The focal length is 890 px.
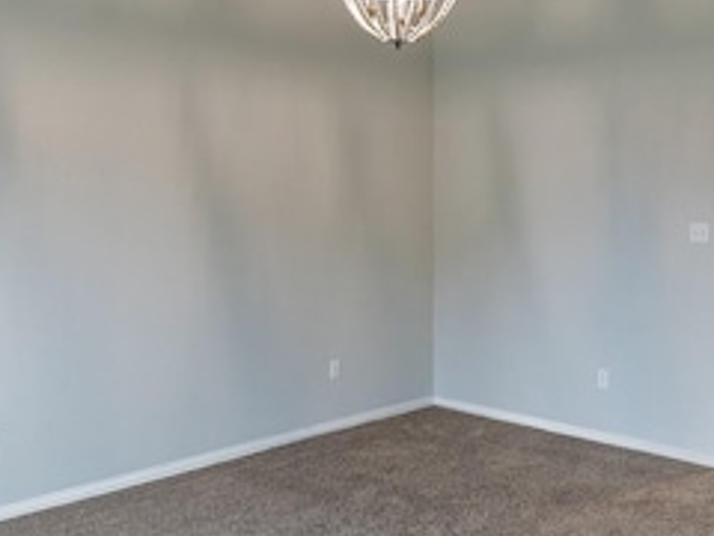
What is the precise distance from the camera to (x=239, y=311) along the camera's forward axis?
5.36 m

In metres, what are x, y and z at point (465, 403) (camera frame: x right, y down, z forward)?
(0.79, 0.93, 6.26)

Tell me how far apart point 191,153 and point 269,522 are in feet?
6.65

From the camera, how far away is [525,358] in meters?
5.85

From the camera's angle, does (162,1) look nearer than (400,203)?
Yes

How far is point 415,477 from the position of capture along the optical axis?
16.1ft

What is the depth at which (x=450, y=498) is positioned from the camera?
4556mm

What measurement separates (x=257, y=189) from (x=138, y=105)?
852 millimetres

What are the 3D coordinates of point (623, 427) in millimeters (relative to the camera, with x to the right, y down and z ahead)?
(1641, 963, 5324)

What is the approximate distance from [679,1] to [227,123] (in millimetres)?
2700

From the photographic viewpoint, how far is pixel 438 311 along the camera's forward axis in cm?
637

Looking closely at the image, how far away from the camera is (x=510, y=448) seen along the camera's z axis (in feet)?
17.6

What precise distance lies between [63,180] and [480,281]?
2.75 m

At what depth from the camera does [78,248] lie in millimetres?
4707

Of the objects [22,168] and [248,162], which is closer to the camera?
[22,168]

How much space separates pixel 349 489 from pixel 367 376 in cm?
138

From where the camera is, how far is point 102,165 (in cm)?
476

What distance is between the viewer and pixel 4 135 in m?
4.43

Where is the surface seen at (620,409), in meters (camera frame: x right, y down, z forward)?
(1.63, 0.86, 5.33)

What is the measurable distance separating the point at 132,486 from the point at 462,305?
2.43 meters

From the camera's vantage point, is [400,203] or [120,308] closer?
[120,308]
